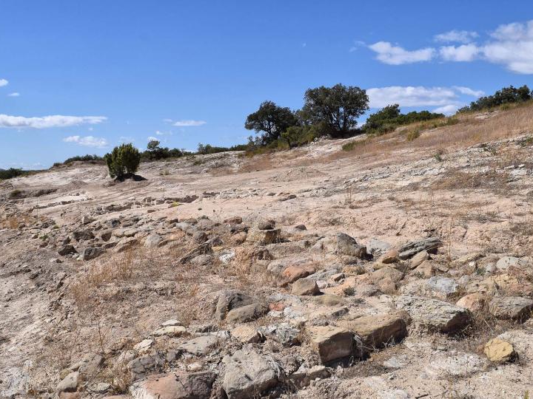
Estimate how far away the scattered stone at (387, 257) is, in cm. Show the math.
Opposite edges: (377, 260), (398, 254)
Actual size ≈ 25.5 cm
Size in pixels = √((398 − 377)² + (260 − 254)²) = 22 px
Focal length ≈ 460 px
Distance from the camera = focal length × actual size ÷ size in pixels = 460 × 25.5 ÷ 22 = 533.2 cm
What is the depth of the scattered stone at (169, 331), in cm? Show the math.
Opposite edges: (152, 332), (187, 331)
Actual size ≈ 29.1 cm
Size in pixels = √((187 − 152)² + (332 − 331)²) = 35 px
Distance from the camera = focal length × actual size ÷ size in pixels = 460 × 29.1 ÷ 35 = 382.5 cm
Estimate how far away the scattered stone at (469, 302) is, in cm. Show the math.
Opposite edges: (455, 303), (486, 303)
Actual size ≈ 24.7 cm
Size in pixels = 486 − 455 = 31 px
Distance from the camera = focal length × actual size ÷ size in pixels = 460 × 24.7 ÷ 31 = 366.5 cm
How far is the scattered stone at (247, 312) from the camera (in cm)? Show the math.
Opposite edges: (224, 319), (269, 308)
Actual size ≈ 40.4 cm
Size in pixels = √((269 − 224)² + (319 − 308)²) = 46 px
Distance from the camera = focal length × actual size ÷ size in pixels = 460 × 40.4 ÷ 46 = 404.0 cm
